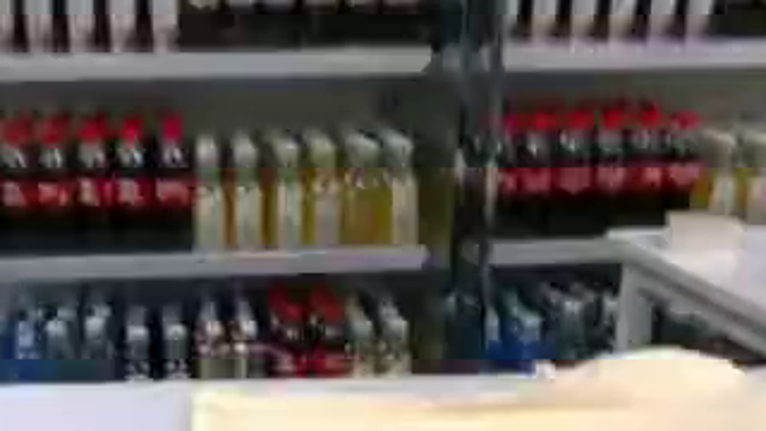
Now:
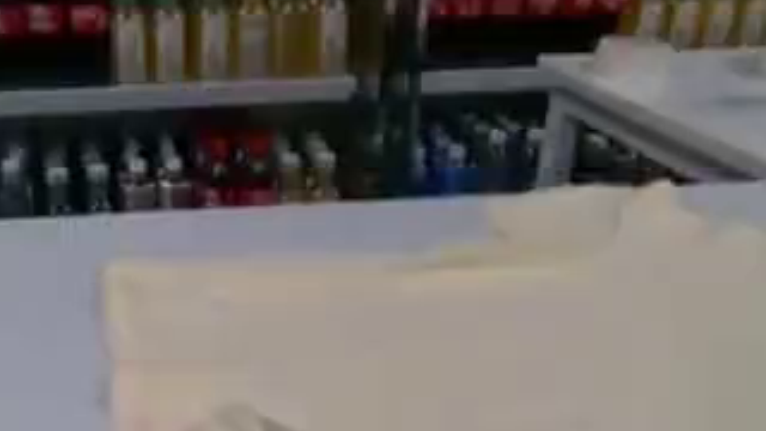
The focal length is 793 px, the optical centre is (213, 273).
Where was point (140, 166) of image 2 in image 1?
[216, 328]
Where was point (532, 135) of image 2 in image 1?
[607, 305]
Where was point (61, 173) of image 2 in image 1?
[140, 333]
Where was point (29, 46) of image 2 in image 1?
[119, 216]
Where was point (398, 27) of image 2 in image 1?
[467, 201]
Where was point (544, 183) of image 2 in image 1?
[616, 351]
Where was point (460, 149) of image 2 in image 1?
[535, 318]
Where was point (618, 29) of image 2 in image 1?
[690, 204]
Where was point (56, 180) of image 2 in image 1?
[136, 339]
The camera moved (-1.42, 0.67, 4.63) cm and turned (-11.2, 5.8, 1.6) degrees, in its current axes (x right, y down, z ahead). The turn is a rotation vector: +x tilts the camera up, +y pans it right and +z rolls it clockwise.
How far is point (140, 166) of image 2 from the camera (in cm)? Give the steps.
Match in image 1: (216, 328)
Lens distortion: small
Without the rotation = (216, 328) rotated by (11.2, -5.8, -1.6) degrees = (134, 173)
Parallax in y = 173 - 166 = 7 px, too small to triangulate
Estimated depth: about 145.6 cm
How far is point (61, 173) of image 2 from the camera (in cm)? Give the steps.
Match in image 1: (140, 333)
Lens distortion: small
Without the rotation = (140, 333) rotated by (11.2, -5.8, -1.6) degrees = (57, 180)
Parallax in y = 180 - 173 = 7 px, too small to triangulate
Estimated depth: about 143.9 cm
